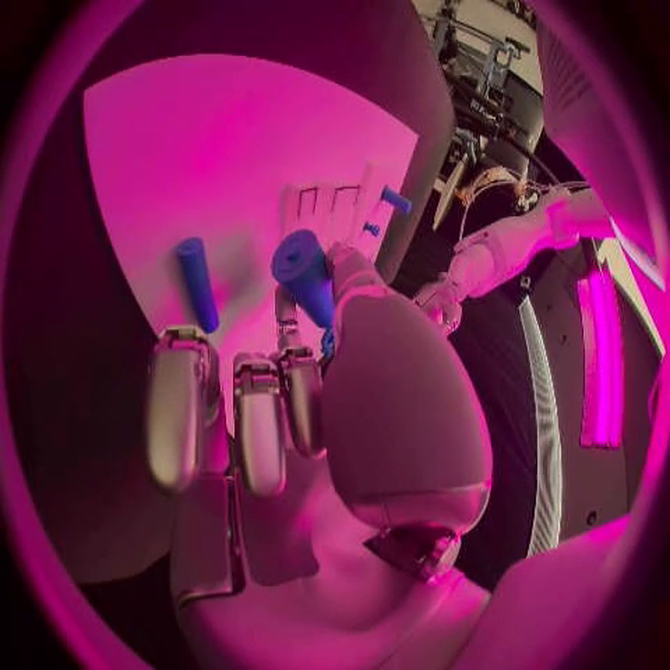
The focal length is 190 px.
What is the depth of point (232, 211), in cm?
9.5
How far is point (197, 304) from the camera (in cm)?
9.2
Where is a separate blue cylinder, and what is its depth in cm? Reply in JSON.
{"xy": [189, 251], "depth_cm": 7.3}
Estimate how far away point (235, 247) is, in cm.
11.1
